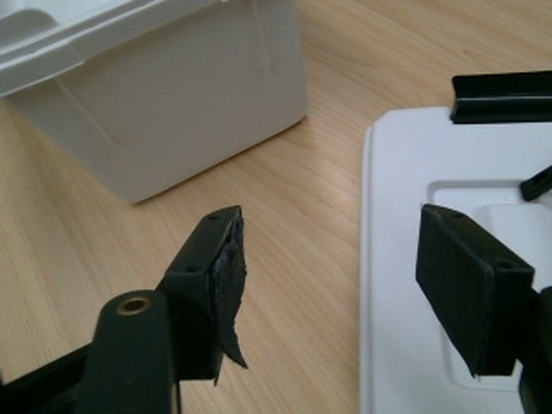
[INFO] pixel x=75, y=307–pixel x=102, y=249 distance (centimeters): 4.2
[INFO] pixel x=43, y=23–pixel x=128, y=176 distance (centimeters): 10.5
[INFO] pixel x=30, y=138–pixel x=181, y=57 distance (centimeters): 22.3
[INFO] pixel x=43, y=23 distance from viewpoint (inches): 6.6
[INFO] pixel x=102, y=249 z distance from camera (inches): 10.6
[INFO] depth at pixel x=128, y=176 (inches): 10.0
